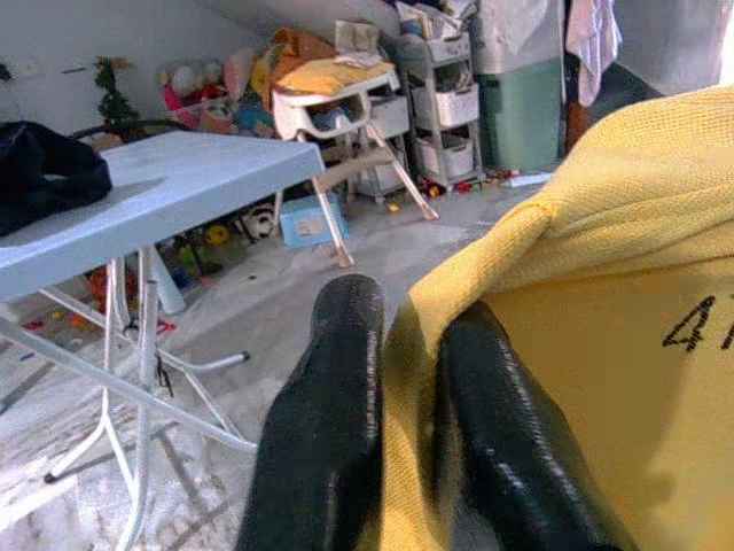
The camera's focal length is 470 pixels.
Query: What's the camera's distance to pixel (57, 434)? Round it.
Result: Roughly 128 centimetres.
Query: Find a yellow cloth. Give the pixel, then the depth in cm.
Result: (595, 300), 11 centimetres
